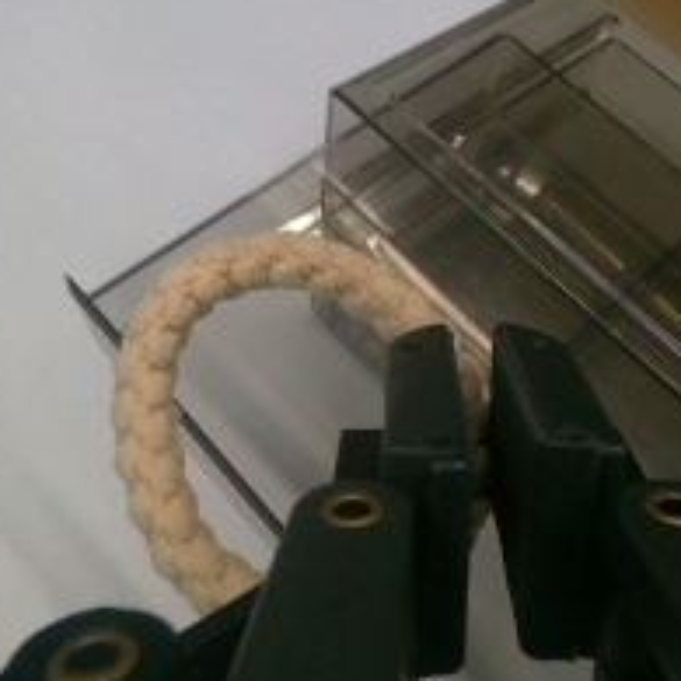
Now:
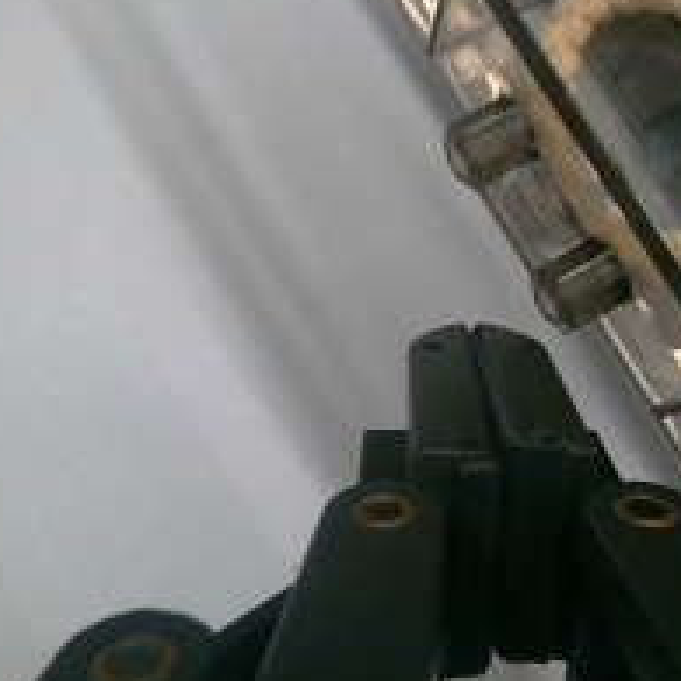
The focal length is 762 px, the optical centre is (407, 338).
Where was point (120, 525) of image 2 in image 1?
out of view
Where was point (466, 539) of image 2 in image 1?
on the gripper
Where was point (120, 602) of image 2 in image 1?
out of view
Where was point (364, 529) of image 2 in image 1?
on the gripper
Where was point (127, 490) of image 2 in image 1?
out of view
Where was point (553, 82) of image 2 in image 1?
moved
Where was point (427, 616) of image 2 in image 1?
on the gripper
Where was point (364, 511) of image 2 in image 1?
on the gripper
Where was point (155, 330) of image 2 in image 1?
out of view
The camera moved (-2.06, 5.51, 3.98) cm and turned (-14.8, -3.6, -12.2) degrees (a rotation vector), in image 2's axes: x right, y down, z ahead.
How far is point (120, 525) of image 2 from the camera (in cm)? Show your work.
Match in image 1: out of view, so can't triangulate
Depth by eye ≈ 16.8 cm
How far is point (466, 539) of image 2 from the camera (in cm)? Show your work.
Match in image 1: it moves with the camera, so can't triangulate
Depth by eye ≈ 7.6 cm
